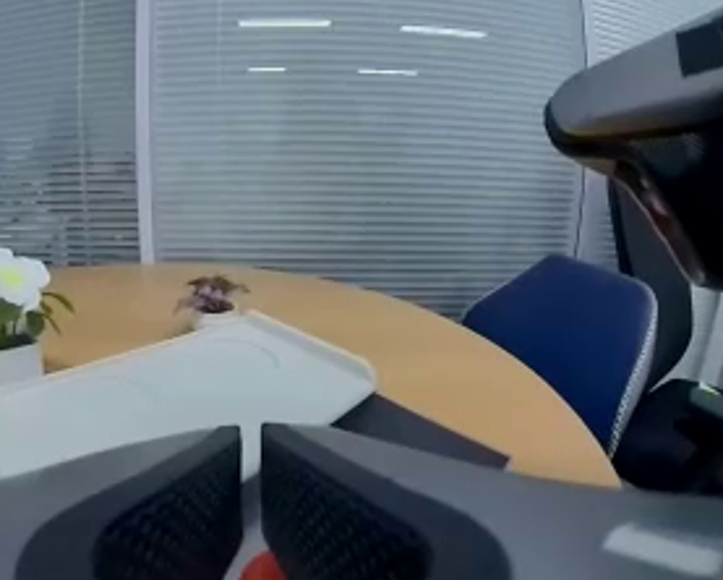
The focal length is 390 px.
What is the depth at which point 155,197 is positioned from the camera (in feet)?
2.587

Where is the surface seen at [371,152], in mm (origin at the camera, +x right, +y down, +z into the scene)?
(32, -312, 877)

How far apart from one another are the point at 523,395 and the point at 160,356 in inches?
14.43

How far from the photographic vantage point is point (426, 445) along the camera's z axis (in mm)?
276

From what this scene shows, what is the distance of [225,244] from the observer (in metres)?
0.865

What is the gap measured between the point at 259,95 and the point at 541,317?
737 millimetres

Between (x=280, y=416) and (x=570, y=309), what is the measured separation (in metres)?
0.631

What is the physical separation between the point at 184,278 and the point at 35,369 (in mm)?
463

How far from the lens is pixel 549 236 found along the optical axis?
1.040 m

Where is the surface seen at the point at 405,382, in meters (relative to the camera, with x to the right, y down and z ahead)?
(0.050, 0.101, 0.438)

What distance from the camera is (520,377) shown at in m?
0.469

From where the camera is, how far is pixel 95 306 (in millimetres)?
526

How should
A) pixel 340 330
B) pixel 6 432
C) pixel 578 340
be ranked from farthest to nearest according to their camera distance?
1. pixel 578 340
2. pixel 340 330
3. pixel 6 432

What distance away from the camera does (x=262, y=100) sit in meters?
0.787

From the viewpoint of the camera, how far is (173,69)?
2.349ft

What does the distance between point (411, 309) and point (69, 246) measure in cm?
80.4

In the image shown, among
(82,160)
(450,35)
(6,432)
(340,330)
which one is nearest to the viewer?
(6,432)

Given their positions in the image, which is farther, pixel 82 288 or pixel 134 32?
pixel 134 32

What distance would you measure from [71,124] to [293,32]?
56.8 cm

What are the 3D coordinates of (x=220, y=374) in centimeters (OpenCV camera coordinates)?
(-9.8, 6.3, 26.8)

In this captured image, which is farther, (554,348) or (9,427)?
(554,348)

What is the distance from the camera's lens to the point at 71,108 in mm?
680

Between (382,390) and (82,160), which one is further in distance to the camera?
(82,160)
